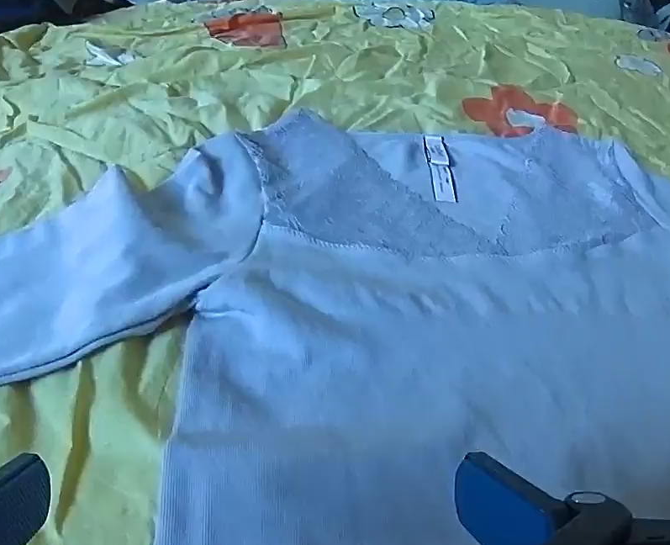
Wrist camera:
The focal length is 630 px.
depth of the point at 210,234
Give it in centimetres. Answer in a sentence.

The point at 210,234 appears at a camera distance of 33 cm.

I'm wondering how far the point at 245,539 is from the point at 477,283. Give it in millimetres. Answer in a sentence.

The point at 245,539 lies at a distance from the point at 477,283 of about 172 mm.

